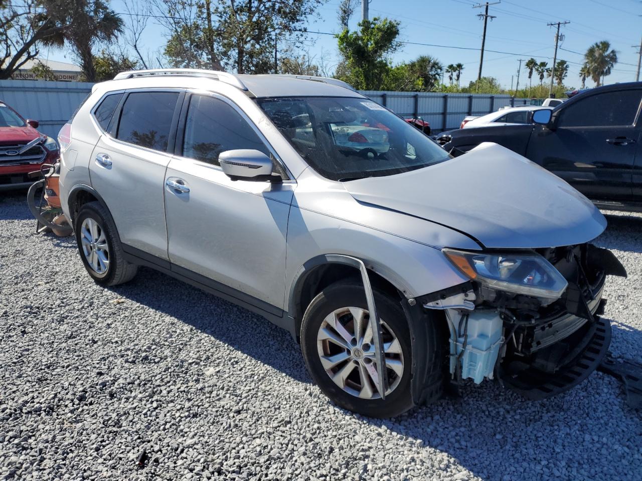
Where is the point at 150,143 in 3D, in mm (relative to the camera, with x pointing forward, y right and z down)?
(3916, -1315, -751)

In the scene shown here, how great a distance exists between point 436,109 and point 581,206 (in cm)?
2345

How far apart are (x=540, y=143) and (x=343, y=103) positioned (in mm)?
4101

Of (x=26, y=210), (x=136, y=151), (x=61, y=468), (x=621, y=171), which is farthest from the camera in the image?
(x=26, y=210)

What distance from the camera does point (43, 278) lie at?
507cm

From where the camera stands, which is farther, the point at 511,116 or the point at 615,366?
the point at 511,116

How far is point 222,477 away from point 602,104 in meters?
6.30

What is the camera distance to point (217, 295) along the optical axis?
11.7 feet

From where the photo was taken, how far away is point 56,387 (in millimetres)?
3193

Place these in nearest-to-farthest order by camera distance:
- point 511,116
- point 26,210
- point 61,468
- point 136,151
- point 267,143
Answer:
point 61,468 < point 267,143 < point 136,151 < point 26,210 < point 511,116

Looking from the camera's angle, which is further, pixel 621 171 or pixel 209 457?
pixel 621 171

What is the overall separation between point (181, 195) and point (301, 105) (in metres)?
1.04

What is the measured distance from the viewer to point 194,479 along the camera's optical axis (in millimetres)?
2438

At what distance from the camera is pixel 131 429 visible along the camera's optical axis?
2.79m

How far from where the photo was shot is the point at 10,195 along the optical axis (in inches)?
386

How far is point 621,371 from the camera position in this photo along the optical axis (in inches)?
127

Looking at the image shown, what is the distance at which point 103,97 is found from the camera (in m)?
4.52

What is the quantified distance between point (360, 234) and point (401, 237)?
0.75 ft

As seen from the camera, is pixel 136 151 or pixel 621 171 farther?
pixel 621 171

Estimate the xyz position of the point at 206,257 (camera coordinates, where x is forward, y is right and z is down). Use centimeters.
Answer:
(348, -78, 12)

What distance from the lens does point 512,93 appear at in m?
54.8

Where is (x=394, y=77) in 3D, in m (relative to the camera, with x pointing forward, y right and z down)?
(28.23, 4.11, -9.06)

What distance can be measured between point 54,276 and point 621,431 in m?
4.96
